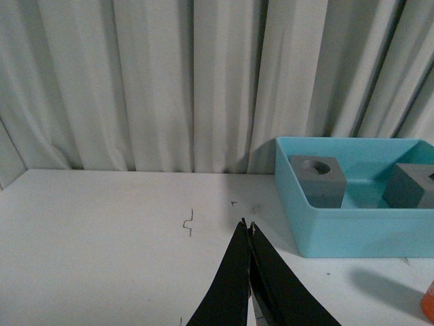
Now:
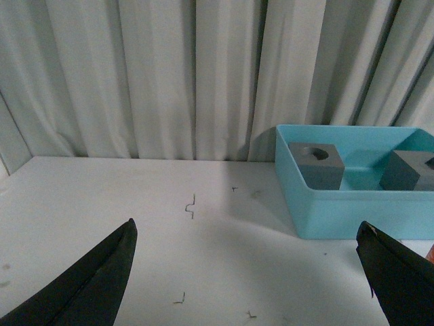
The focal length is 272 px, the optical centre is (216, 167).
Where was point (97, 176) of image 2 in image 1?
[92, 189]
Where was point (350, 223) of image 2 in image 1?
[354, 241]
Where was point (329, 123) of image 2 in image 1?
[330, 134]
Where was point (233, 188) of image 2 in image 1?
[232, 202]
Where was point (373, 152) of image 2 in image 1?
[376, 164]
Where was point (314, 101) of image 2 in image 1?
[315, 112]
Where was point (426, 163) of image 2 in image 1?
[430, 176]
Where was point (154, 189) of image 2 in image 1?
[150, 203]
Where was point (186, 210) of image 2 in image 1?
[184, 226]
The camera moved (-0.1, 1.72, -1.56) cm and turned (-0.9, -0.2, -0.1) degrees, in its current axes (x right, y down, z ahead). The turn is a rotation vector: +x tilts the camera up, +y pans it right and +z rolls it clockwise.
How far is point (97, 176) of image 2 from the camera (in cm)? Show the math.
In image 1: (92, 189)
Lens distortion: small
With the camera's turn undone = (92, 189) rotated by (0.9, 0.2, 0.1) degrees = (93, 184)
Disparity in y = 184 - 176 = 8 px, too small to triangulate
Depth: about 58.5 cm
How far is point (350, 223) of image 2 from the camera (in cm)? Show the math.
In image 1: (354, 241)
Lens distortion: small
With the camera's turn undone = (354, 241) rotated by (0.9, 0.2, 0.1) degrees = (354, 237)
Disparity in y = 237 - 223 = 14 px
Pixels from centre = 237 - 167 = 70 px
Depth = (focal length * move down - pixels from centre * move ahead) / disparity = (272 * 1.72 - 70 * (-1.56)) / 14 = (467.84 - (-109.2)) / 14 = 577.04 / 14 = 41.2 cm
